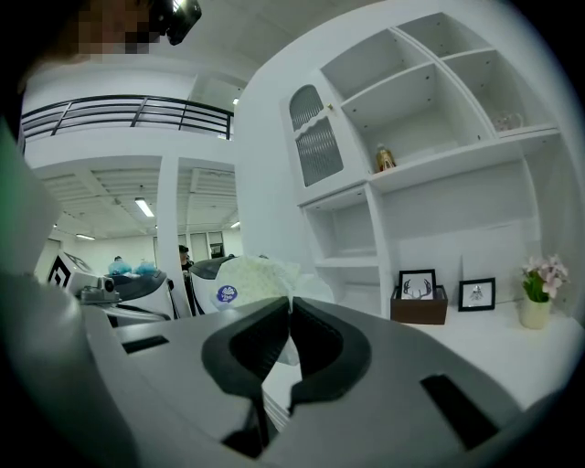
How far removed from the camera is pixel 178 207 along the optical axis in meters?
3.048

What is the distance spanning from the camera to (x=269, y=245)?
1241 millimetres

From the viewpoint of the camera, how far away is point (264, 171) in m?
1.234

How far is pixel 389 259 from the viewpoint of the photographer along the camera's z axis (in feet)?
1.431

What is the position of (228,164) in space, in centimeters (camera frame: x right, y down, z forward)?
(-96.0, -99.7, 183.7)

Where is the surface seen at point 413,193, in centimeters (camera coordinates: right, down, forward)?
(49.4, -15.7, 45.0)

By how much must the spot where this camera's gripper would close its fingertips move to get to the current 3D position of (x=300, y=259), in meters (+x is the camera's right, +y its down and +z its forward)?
(0.056, 0.139, 0.844)

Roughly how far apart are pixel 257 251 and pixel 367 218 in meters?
1.138

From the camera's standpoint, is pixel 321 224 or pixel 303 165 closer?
pixel 303 165

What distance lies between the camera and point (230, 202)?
3.699 m

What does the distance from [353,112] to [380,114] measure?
0.424 feet

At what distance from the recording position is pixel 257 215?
4.524 feet

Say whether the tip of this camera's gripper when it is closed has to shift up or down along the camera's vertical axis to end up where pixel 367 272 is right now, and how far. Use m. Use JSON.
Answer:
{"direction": "down", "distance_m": 0.147}

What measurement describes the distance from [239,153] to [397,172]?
2.009 metres

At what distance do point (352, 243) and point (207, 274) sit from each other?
89.2 centimetres

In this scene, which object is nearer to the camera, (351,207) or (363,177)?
(363,177)

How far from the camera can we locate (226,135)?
203.0 cm

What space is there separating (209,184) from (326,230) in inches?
109.91

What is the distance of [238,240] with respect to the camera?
5.550 meters

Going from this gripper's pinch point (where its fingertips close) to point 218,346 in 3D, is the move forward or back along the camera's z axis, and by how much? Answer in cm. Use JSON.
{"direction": "back", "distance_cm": 6.1}

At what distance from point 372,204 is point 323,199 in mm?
182

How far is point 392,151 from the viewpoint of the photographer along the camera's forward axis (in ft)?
1.568

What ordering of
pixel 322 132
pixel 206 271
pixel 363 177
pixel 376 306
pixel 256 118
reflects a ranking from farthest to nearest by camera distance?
pixel 256 118
pixel 206 271
pixel 376 306
pixel 322 132
pixel 363 177

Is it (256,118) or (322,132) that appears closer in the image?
(322,132)

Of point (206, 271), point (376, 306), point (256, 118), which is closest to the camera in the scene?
point (376, 306)

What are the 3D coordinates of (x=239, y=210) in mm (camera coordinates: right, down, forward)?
(-724, -280, 1762)

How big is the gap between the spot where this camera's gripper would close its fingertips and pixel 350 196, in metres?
0.450
